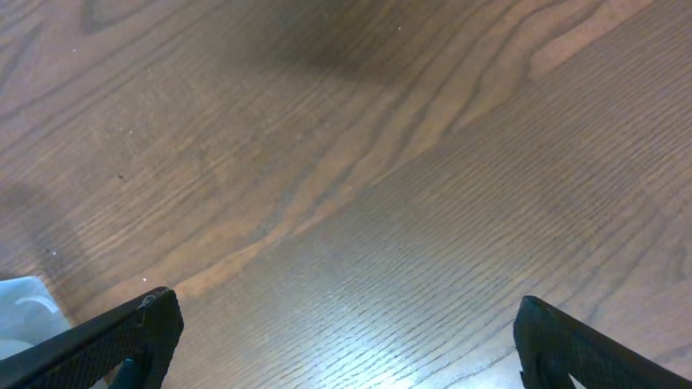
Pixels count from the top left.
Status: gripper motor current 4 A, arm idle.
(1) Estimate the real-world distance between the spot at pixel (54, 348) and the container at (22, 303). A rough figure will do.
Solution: 35 centimetres
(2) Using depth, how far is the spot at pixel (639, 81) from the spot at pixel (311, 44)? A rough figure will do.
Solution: 25 centimetres
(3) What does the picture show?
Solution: It shows a mostly bare brown wooden surface seen between two dark gripper fingers, with part of a pale blue-white object at the lower left.
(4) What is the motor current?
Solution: 4 A
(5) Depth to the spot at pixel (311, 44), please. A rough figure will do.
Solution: 29 centimetres
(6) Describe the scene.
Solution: A brown wooden surface with dark diagonal grain fills most of the view. A pale blue-white object, like part of a container, is cut off at the left edge near the bottom. Two dark gripper fingers reach in from the bottom corners, and light reflects off the wood near the bottom.
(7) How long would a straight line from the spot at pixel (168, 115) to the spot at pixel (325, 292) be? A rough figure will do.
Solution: 20 centimetres
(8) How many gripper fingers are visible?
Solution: Two gripper fingers are visible.
